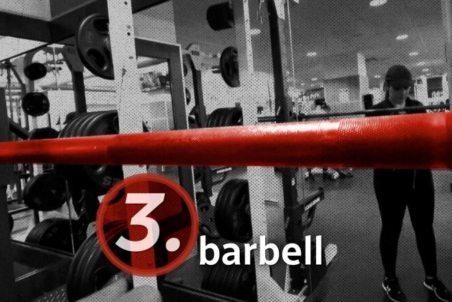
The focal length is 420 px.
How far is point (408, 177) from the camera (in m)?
2.789
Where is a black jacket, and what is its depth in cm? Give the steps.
Position in the image: (398, 174)
Edges: (388, 100), (406, 189)
Size in the image = sqrt((406 - 388)**2 + (189 - 100)**2) = 91 px
Actual size ~ 60.1 cm
Depth = focal length * actual size / size in the image = 420 * 60.1 / 91 = 277.4 cm
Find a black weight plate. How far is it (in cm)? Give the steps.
Position in the image: (102, 171)
Edges: (101, 113), (103, 193)
Size in the image = sqrt((103 - 101)**2 + (193 - 113)**2) = 80 px
Actual size ~ 47.7 cm
Depth = focal length * actual size / size in the image = 420 * 47.7 / 80 = 250.4 cm
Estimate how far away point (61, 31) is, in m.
2.963
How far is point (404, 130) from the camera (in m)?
1.049
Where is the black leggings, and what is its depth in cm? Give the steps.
Position in the image: (394, 212)
Edges: (401, 170), (426, 274)
Size in the image = sqrt((426 - 401)**2 + (274 - 170)**2) = 107 px
Actual size ~ 72.6 cm
Depth = focal length * actual size / size in the image = 420 * 72.6 / 107 = 285.0 cm
